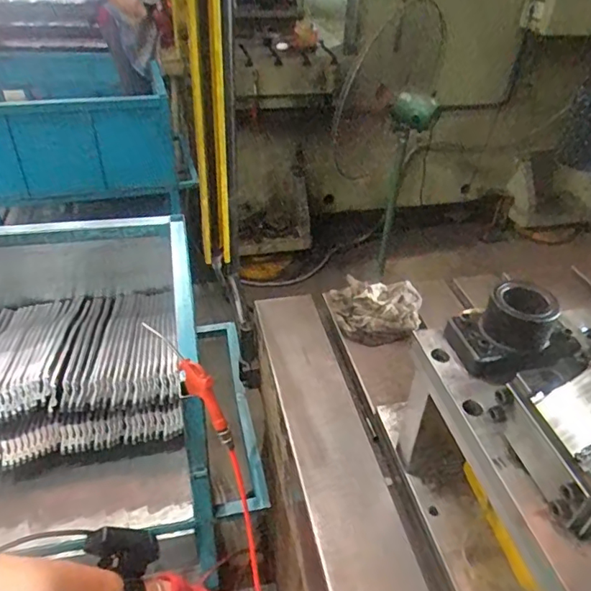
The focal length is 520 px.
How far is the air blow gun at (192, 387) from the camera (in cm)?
87.9
